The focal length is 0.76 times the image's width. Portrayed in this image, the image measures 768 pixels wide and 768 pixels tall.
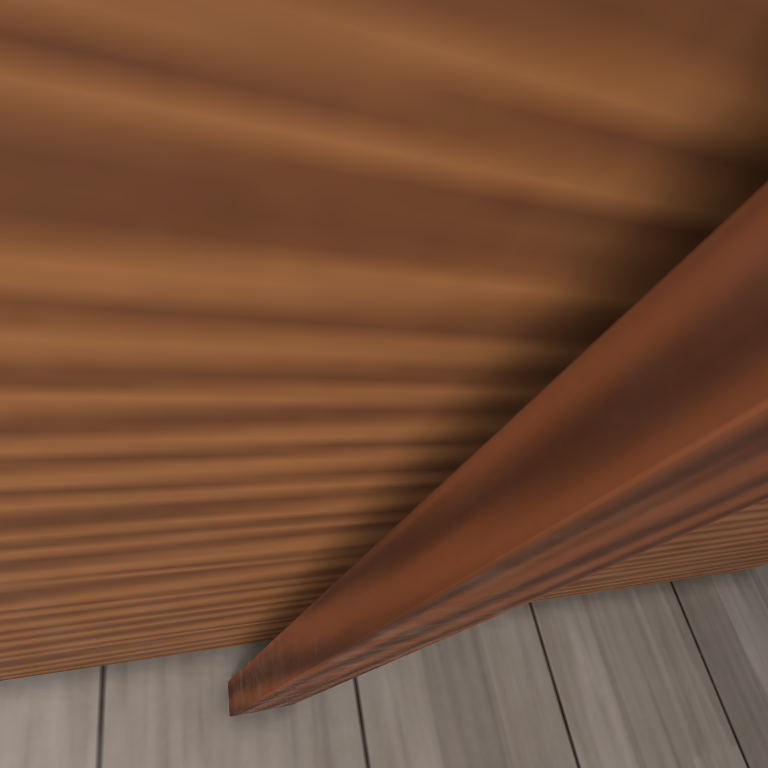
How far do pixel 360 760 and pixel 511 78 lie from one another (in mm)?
1035

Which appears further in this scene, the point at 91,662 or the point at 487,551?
the point at 91,662

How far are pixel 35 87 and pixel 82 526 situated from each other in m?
0.324

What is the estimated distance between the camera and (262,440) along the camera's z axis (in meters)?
0.336

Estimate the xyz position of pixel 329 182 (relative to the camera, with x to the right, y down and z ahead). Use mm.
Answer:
(-17, -64, 187)

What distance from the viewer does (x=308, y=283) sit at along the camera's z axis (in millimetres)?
227

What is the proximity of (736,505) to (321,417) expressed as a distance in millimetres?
201

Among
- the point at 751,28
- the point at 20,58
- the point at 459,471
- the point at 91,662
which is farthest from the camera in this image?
the point at 91,662

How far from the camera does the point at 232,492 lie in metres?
0.394

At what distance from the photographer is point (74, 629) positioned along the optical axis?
649 mm

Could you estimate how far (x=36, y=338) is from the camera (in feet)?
0.738

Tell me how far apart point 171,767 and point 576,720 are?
2.336 feet

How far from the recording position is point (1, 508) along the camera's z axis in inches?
13.71

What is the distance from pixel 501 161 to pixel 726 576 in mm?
1539

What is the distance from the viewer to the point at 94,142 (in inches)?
6.32

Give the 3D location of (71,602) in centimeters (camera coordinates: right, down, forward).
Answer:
(-29.3, 20.5, 55.2)

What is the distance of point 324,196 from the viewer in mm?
192

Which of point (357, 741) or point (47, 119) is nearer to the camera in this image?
point (47, 119)

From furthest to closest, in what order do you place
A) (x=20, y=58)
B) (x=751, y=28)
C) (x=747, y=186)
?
(x=747, y=186) > (x=751, y=28) > (x=20, y=58)

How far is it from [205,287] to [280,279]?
0.091 feet

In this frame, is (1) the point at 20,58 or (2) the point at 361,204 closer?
(1) the point at 20,58

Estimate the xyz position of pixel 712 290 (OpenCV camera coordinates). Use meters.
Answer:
(0.090, -0.026, 0.162)

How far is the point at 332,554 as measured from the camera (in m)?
0.580
